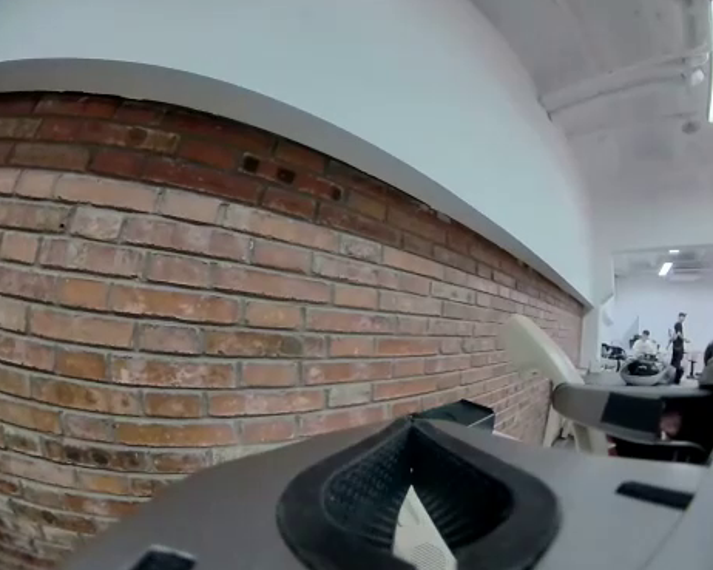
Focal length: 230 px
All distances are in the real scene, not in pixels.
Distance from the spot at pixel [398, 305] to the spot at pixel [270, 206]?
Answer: About 38.6 centimeters.
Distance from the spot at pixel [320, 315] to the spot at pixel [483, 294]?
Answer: About 64.8 centimeters.
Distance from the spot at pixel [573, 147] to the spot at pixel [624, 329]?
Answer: About 494.5 centimeters.
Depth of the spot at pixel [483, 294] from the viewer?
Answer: About 81.5 centimeters.
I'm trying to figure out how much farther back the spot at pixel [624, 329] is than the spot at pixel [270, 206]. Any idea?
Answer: About 272.4 centimeters.
